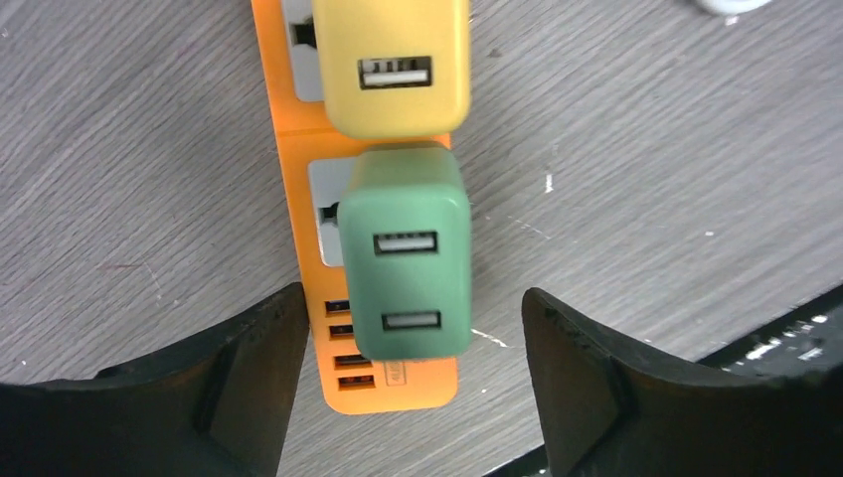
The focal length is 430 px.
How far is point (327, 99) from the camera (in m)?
0.07
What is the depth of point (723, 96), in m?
0.15
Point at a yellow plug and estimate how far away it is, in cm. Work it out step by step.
Position in the image: (394, 49)
Endpoints: (321, 69), (469, 69)
Span in pixels = 469 - 321 = 148 px
True span: about 2.5 cm
Distance from the camera = focal length * true span / span in pixels = 430 * 2.5 / 148 = 7.3 cm
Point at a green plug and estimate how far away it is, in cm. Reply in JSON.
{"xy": [405, 211], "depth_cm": 8.0}
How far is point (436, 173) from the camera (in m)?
0.09
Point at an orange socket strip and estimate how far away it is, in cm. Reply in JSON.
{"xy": [367, 388], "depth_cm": 15.1}
